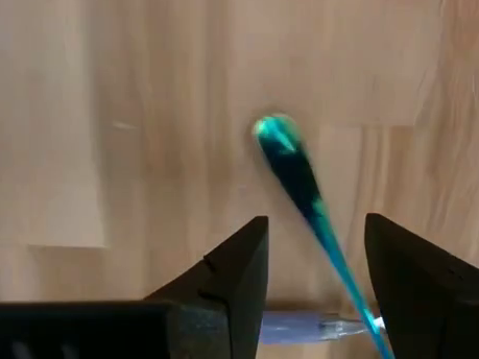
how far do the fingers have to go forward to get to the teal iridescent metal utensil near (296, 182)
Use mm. 27
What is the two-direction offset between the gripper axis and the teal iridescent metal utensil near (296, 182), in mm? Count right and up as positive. [-6, 5]
